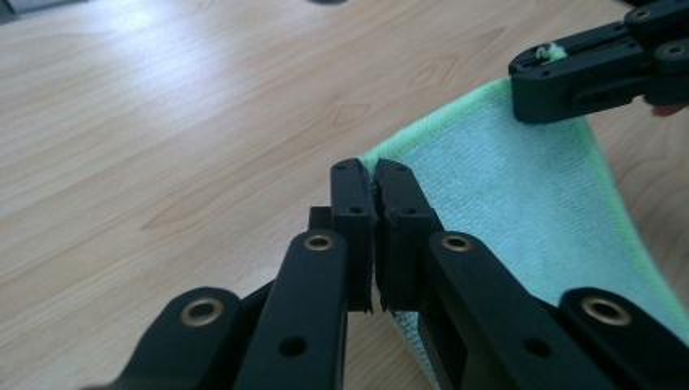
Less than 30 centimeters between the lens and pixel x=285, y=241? Yes.
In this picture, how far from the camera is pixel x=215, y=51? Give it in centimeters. 25.9 centimeters.
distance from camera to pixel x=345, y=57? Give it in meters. 0.269 meters.
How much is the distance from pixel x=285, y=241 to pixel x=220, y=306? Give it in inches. 4.7 inches.
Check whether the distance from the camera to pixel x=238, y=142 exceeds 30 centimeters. No.
